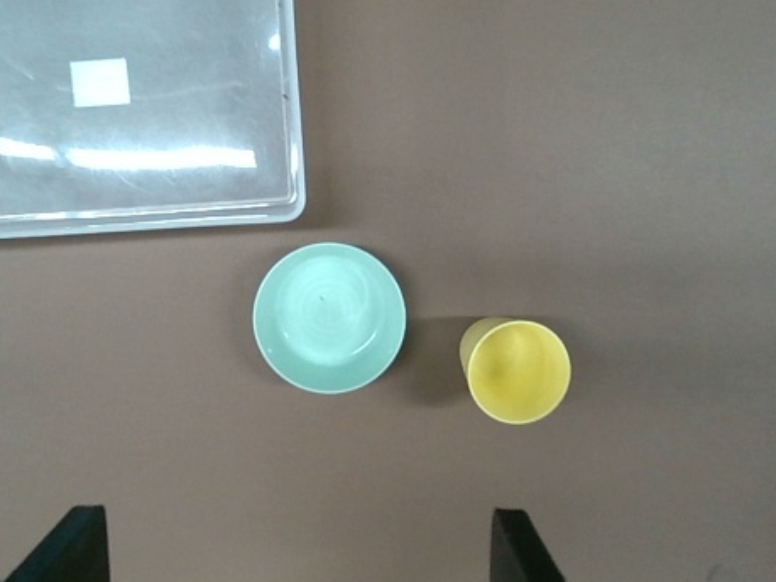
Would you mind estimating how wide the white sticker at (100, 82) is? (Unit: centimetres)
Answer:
~4.5 centimetres
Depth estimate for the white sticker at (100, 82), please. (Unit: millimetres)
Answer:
~527 millimetres
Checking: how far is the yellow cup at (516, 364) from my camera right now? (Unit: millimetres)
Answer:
~528 millimetres
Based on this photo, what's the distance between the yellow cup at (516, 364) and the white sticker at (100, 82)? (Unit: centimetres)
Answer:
~40.6 centimetres
